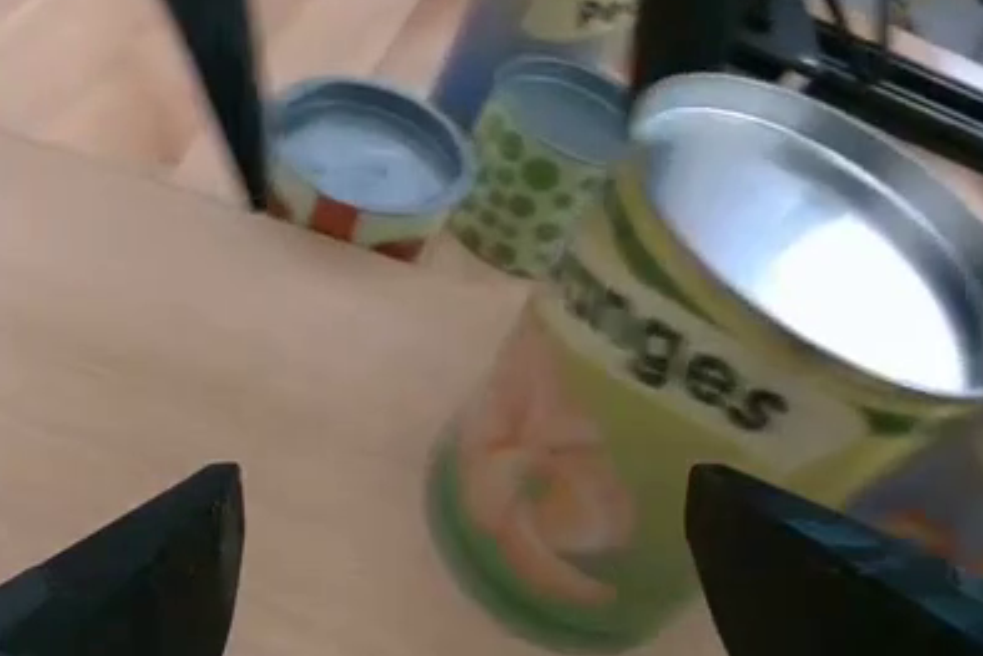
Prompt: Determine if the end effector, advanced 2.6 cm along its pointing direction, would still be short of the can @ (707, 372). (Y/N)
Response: N.

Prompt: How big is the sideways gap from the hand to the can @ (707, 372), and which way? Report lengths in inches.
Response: right by 1.3

